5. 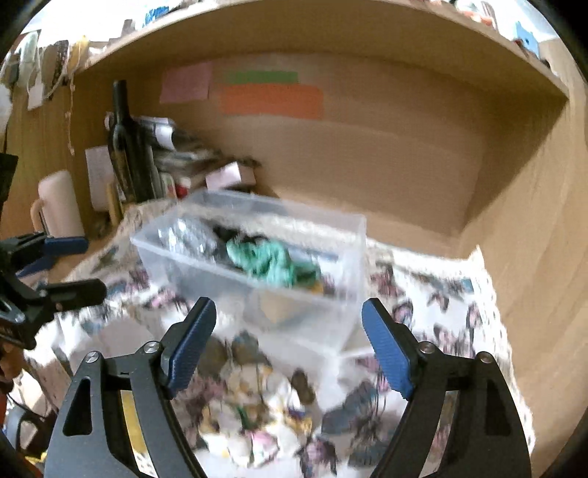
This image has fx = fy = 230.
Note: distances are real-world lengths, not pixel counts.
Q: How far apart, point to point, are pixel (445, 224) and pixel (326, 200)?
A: 9.7 inches
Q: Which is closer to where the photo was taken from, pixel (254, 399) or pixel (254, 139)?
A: Pixel (254, 399)
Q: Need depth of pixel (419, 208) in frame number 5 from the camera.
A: 14.6 inches
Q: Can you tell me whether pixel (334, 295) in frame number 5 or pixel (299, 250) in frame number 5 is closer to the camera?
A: Pixel (334, 295) in frame number 5
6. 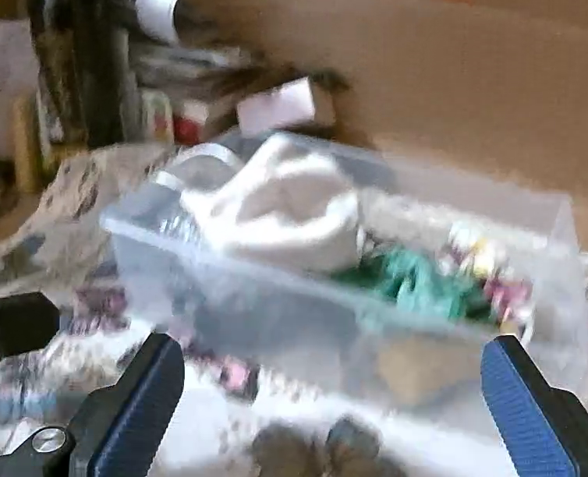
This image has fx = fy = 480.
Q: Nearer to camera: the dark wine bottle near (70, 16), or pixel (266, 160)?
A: Pixel (266, 160)
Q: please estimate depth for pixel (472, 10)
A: 14.5 inches
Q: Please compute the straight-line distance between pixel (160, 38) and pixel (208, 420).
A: 12.7 inches
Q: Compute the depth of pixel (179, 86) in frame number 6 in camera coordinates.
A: 15.4 inches
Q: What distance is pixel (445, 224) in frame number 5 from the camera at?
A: 14.5 inches
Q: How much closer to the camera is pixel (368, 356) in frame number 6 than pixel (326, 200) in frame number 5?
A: 8.2 inches
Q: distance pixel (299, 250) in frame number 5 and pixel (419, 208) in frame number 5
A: 9.6 inches
